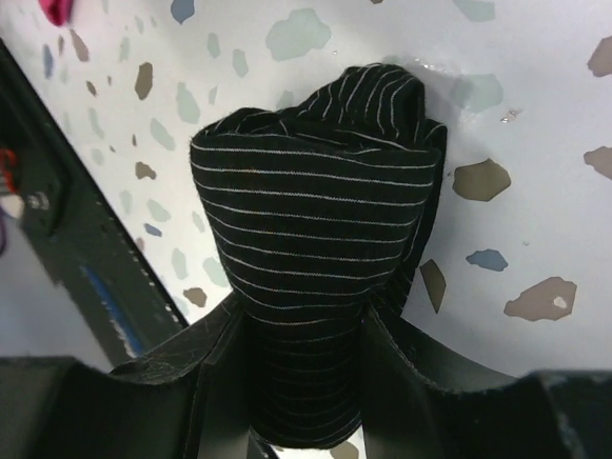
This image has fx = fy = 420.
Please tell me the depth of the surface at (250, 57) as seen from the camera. 6.3 inches.
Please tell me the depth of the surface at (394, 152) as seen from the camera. 3.9 inches.
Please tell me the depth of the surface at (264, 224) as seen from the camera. 3.9 inches.
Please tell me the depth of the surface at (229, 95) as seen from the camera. 6.8 inches.
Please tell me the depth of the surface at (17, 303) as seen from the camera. 16.8 inches.
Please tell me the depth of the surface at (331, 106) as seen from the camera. 4.8 inches.
